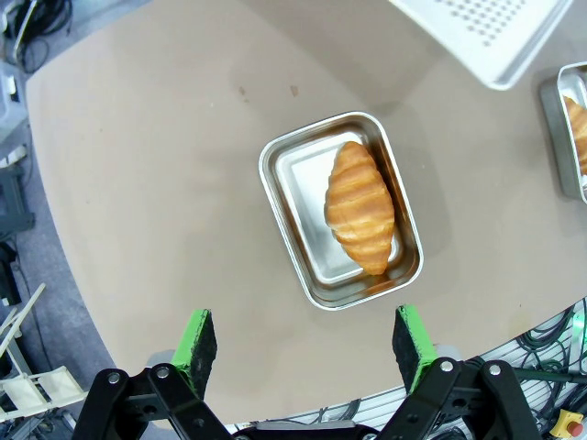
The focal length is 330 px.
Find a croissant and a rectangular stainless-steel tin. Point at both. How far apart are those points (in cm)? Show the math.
Croissant: at (359, 205), depth: about 32.8 cm
Rectangular stainless-steel tin: at (296, 162), depth: about 36.4 cm
Offset in the image plane: about 8.0 cm
Depth offset = 36.4 - 32.8 = 3.6 cm
Total distance = sqrt(offset in the image plane^2 + depth offset^2) = sqrt(8.0^2 + 3.6^2) = 8.8 cm
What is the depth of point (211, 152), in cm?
36.6
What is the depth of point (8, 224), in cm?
111.0
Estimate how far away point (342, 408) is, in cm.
57.4
